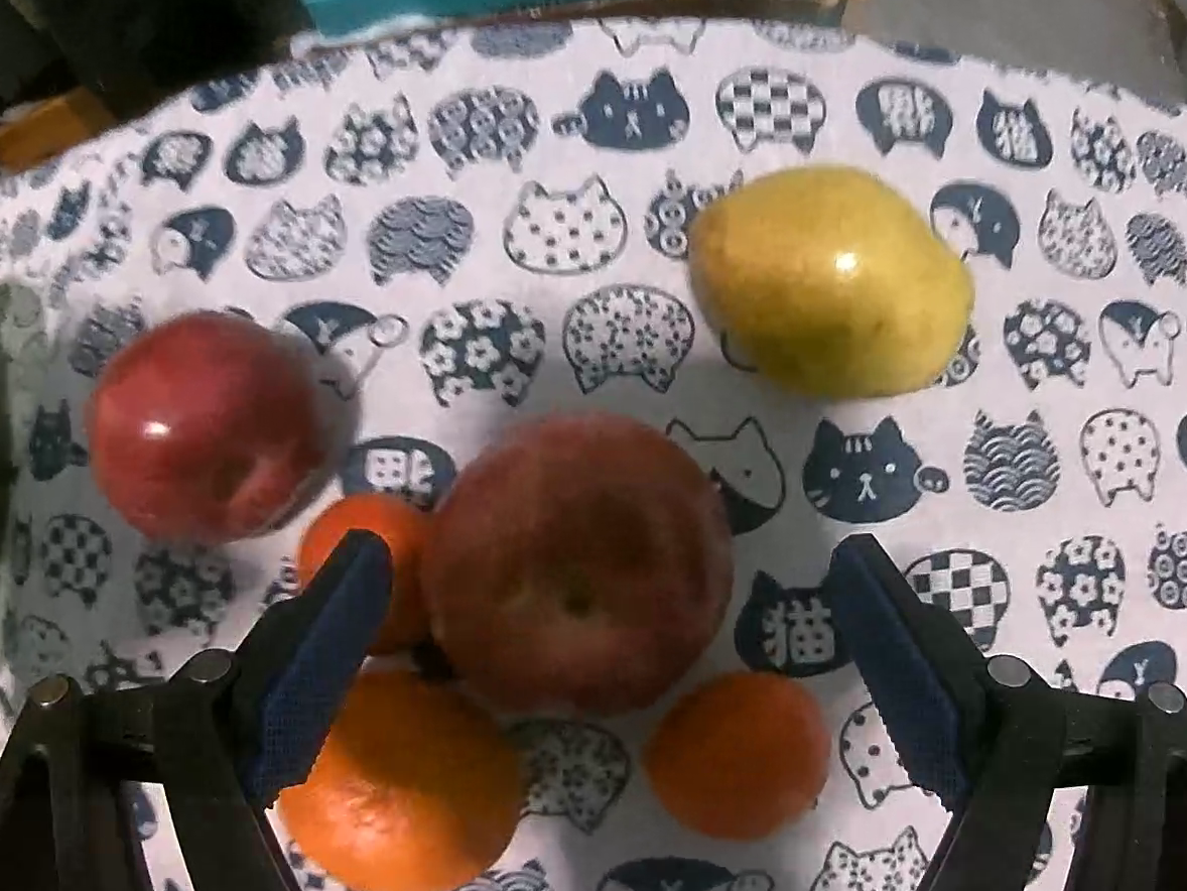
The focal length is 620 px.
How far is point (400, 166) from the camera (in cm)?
21.4
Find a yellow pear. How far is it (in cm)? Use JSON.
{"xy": [829, 280], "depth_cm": 14.4}
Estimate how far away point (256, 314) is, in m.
0.20
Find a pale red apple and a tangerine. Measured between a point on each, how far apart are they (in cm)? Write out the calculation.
Pale red apple: at (577, 532), depth ≈ 11.8 cm
Tangerine: at (734, 754), depth ≈ 12.0 cm
Difference across the image ≈ 6.5 cm
Depth difference = 12.0 − 11.8 = 0.2 cm
Total distance = √(difference across the image² + depth difference²) = √(6.5² + 0.2²) = 6.5 cm
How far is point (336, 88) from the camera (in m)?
0.22
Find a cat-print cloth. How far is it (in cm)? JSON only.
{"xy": [1091, 351], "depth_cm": 18.1}
